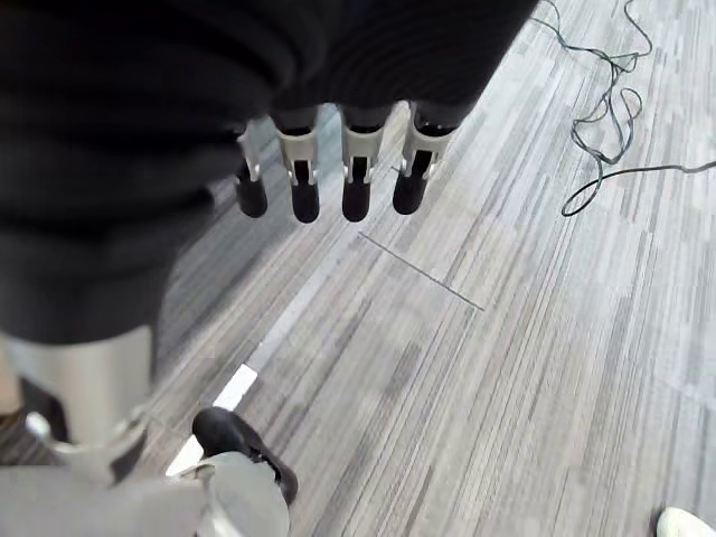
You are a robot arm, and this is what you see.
Report the depth value at the spot at x=706, y=88.
around 1071 mm
Report the depth value at the spot at x=627, y=452.
around 611 mm
Report the depth value at the spot at x=182, y=424.
around 542 mm
Report the depth value at the spot at x=491, y=364.
around 638 mm
Report the depth value at the spot at x=122, y=484.
around 217 mm
Report the depth value at the spot at x=125, y=124.
around 48 mm
